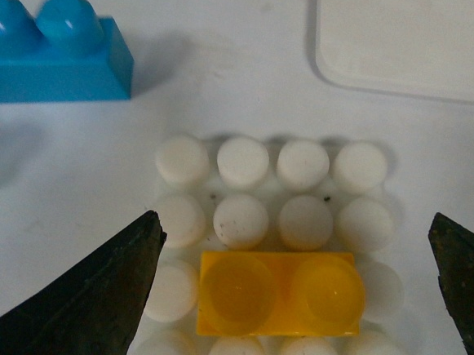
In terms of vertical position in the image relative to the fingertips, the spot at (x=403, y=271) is further down.
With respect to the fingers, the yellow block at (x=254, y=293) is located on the left.
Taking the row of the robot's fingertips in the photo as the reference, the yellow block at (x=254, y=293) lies below it.
